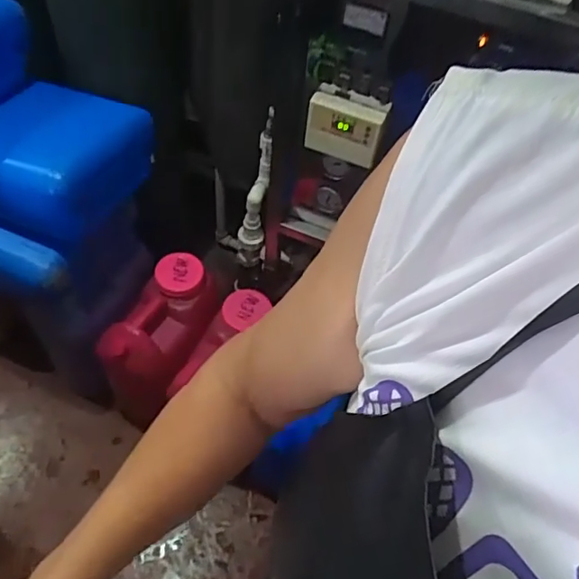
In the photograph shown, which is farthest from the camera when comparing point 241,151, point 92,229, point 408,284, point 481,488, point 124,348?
point 241,151

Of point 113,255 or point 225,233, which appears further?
point 225,233

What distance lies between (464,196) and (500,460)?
11.2 cm

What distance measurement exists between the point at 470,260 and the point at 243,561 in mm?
1360

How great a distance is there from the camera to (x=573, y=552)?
207 mm

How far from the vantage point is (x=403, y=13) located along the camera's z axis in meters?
0.81

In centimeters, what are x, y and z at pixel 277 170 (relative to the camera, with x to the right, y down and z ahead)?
(-2.7, -26.9, 123.5)

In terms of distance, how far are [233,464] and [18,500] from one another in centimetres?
125.7

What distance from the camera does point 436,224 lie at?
0.24 metres

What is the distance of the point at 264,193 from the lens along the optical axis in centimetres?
126.4

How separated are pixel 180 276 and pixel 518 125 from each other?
1199 mm

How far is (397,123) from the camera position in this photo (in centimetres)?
93.3

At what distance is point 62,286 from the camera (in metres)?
1.14

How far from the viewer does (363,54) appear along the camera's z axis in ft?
2.89

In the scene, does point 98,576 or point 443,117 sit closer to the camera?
point 443,117

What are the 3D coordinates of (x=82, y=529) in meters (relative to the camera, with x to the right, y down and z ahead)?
(-0.169, 0.196, 0.448)

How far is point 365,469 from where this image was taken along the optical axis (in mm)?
280

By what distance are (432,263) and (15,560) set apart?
156.4cm

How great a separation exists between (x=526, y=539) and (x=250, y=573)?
4.335 feet

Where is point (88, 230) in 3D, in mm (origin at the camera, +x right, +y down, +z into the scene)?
(-422, -124, 1155)

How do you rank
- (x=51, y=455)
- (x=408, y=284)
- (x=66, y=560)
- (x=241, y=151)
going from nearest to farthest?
(x=408, y=284) → (x=66, y=560) → (x=51, y=455) → (x=241, y=151)

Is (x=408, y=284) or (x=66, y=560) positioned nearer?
(x=408, y=284)

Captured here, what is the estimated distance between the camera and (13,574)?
1394 mm
